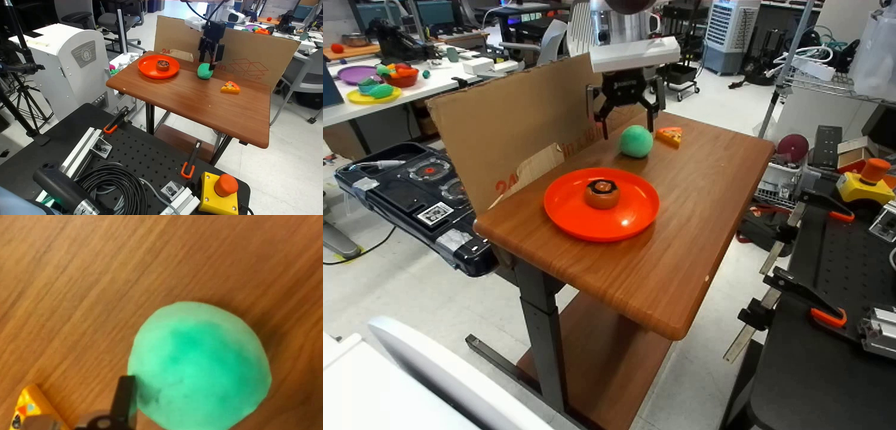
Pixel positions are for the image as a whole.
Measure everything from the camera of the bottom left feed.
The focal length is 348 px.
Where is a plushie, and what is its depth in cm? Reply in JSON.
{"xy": [199, 368], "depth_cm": 15.4}
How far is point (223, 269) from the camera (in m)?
0.193
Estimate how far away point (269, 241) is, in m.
0.185
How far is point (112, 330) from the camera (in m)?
0.213
